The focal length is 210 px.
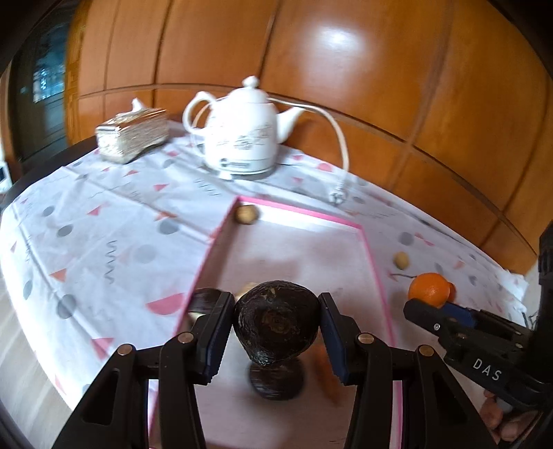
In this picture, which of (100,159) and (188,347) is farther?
(100,159)

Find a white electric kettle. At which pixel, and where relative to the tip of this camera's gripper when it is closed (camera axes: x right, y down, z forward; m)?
[242, 140], offset (-0.055, -0.208, 0.205)

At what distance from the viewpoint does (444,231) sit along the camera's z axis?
43.6cm

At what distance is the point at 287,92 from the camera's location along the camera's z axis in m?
0.41

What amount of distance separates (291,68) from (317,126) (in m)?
0.16

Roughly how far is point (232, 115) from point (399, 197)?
17.08 inches

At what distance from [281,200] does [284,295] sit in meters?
0.26

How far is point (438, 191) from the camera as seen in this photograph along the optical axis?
16.23 inches

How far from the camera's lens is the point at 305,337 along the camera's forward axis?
10.1 cm

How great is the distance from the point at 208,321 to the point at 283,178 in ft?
1.23

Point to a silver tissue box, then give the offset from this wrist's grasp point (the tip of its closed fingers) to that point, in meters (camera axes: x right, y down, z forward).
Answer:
(133, 133), offset (-0.314, -0.275, 0.222)

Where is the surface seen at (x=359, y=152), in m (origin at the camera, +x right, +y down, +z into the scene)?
(0.202, -0.209, 0.444)

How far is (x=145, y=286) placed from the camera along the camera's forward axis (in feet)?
0.61

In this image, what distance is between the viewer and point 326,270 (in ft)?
0.83

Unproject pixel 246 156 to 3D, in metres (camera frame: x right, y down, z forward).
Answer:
(-0.050, -0.151, 0.359)

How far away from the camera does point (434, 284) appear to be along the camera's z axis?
0.14 m

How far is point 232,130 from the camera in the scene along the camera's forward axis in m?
0.33

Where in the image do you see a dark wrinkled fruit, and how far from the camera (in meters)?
(275, 323), 0.101 meters

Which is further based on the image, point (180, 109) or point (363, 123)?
point (180, 109)

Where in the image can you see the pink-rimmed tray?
[375, 266]

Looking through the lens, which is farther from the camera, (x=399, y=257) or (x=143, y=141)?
(x=143, y=141)
